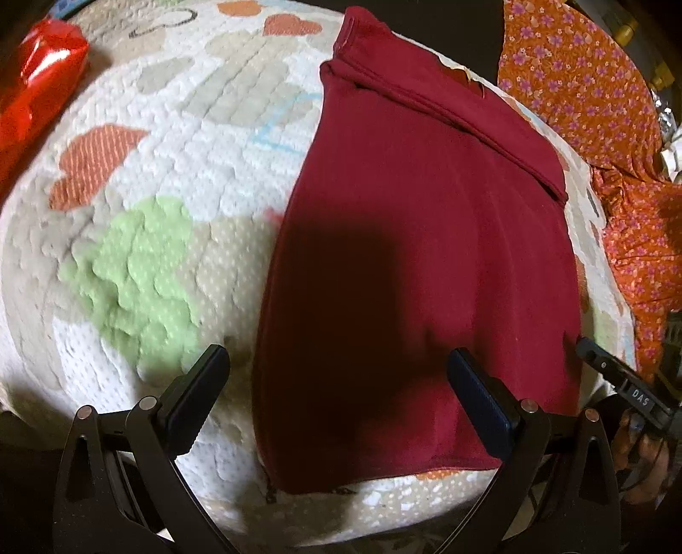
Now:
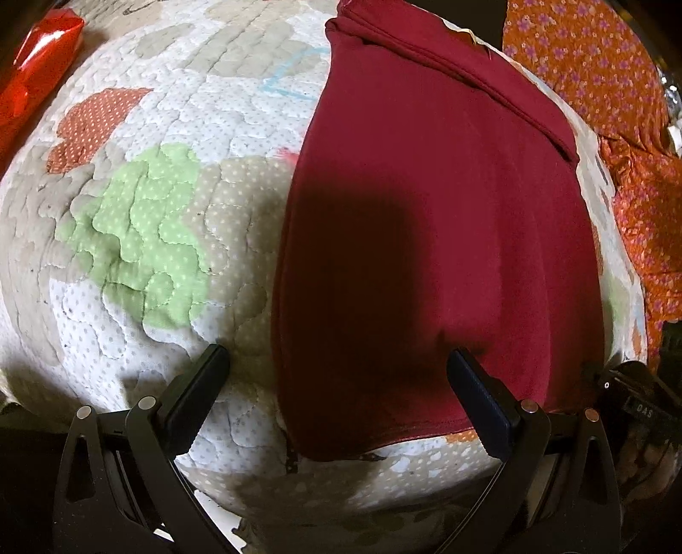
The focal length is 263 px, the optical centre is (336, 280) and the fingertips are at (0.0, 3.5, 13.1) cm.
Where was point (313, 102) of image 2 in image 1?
[301, 156]
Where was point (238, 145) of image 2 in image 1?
[227, 203]
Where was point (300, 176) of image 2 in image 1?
[285, 232]
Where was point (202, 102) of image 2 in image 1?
[196, 152]
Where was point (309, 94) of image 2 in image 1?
[298, 148]
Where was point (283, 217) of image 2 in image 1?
[266, 277]
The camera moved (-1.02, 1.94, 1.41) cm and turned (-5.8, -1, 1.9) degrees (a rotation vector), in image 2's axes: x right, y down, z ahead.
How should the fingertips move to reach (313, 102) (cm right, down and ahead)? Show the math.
In image 1: (301, 156)
Lens distortion: too large to triangulate
Depth by eye ≈ 16.5 cm
Right of the camera ≈ -1.7 cm
Down from the camera ≈ -13.4 cm
From the fingertips = (right, down, depth) - fingertips = (-1.7, -13.4, 16.5) - (0.0, 3.5, 13.1) = (-1.7, -16.9, 3.4) cm
Would the fingertips close on that exact spot? no
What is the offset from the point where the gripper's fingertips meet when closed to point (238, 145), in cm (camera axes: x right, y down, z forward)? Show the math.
In image 1: (227, 203)
Lens distortion: too large to triangulate
Depth by eye ≈ 13.9 cm
Right of the camera ≈ -6.1 cm
Down from the camera ≈ -8.4 cm
From the fingertips = (right, down, depth) - fingertips = (-6.1, -8.4, 13.9) - (0.0, 3.5, 13.1) = (-6.1, -11.9, 0.8) cm
Would the fingertips close on that exact spot? no
